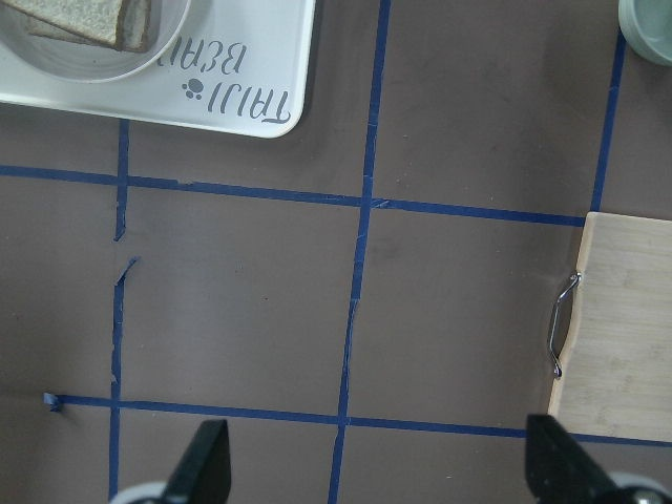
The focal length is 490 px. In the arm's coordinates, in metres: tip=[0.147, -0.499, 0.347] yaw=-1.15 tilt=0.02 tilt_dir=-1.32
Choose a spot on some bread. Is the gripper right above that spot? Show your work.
Bread: at (137, 20)
Going straight down, the gripper lands at: (344, 275)
Error right in the picture ~ -0.188 m
Error up in the picture ~ 0.246 m
Picture right, in the arm's axes = (cos(yaw), sin(yaw)) = (cos(-1.15), sin(-1.15)) = (0.408, -0.913)
Picture up, in the arm's axes = (-sin(yaw), cos(yaw)) = (0.913, 0.408)
Move = error right * picture right + error up * picture up = -0.188 * (0.408, -0.913) + 0.246 * (0.913, 0.408) = (0.148, 0.272) m
New position = tip + move = (0.147, -0.499) + (0.148, 0.272) = (0.295, -0.227) m
Distance to move = sqrt(0.148**2 + 0.272**2) = 0.310 m
Lined up (within 0.02 m)? 0.310 >= 0.02, so no
